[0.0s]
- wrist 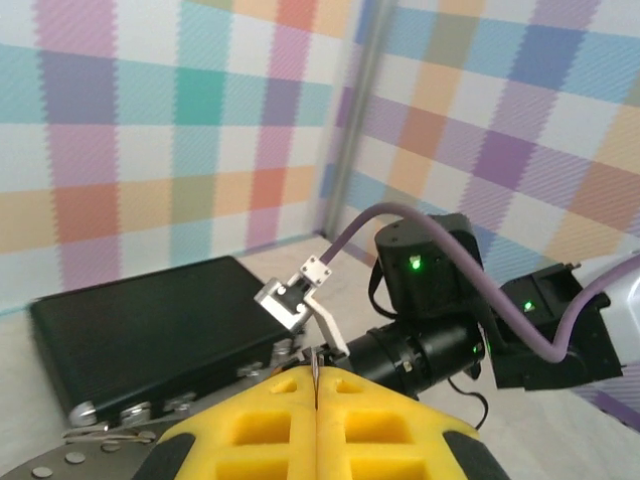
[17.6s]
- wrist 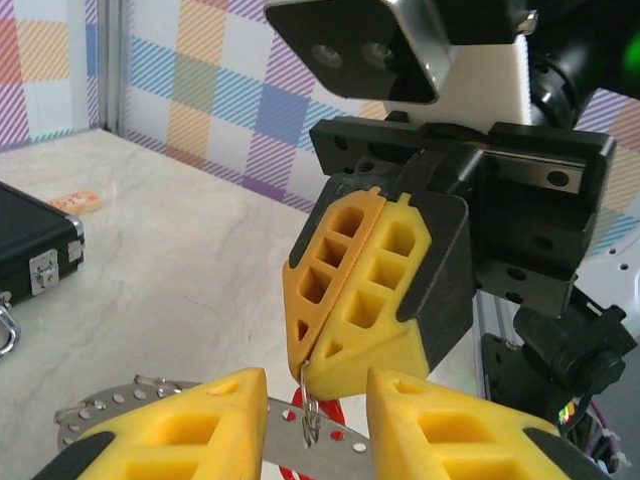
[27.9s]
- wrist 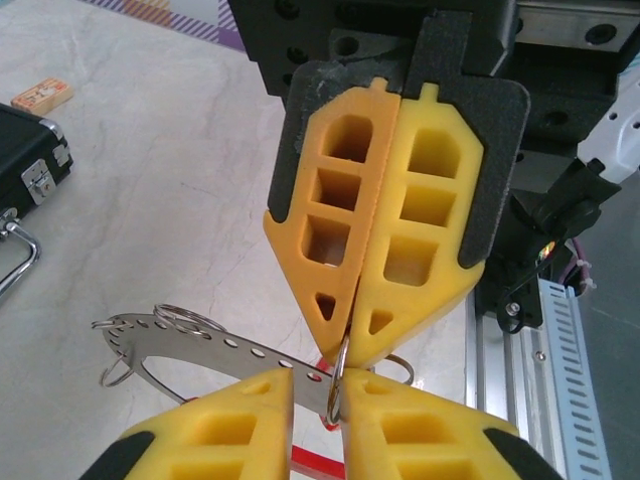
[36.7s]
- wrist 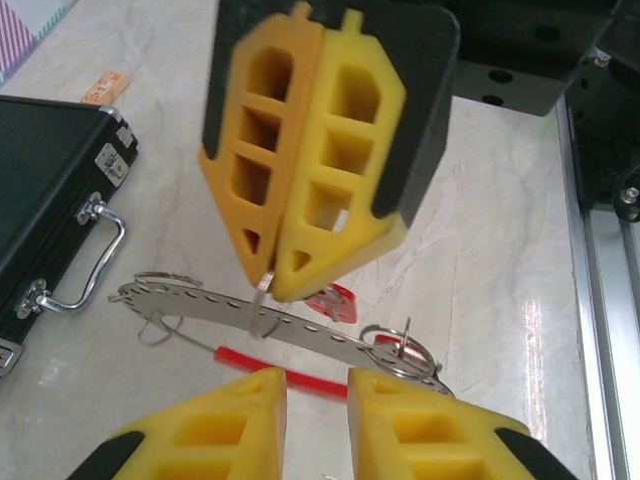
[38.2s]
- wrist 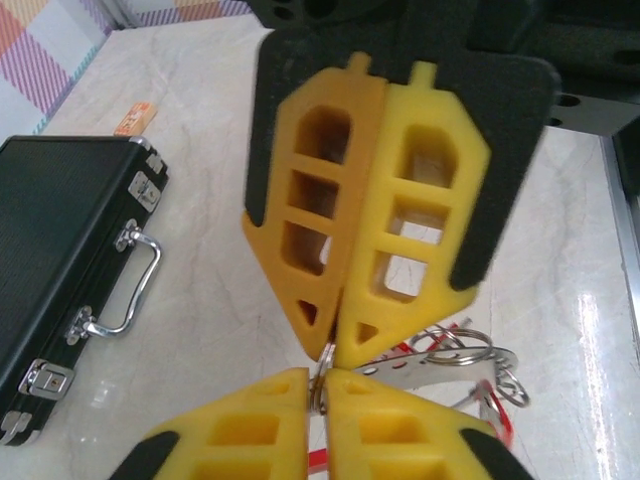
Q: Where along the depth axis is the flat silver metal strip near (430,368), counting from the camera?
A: about 12.0 cm
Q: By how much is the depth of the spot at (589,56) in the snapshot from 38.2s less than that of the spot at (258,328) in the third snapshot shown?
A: 27.0 cm
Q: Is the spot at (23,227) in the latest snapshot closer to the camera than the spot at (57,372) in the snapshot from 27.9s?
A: no
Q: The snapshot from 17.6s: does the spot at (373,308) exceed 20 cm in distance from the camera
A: no
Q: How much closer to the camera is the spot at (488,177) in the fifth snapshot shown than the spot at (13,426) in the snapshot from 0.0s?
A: 33.6 cm
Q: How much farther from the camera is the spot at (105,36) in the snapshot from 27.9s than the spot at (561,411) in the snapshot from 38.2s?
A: 30.9 cm
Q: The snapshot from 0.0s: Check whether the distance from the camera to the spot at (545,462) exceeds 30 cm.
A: yes
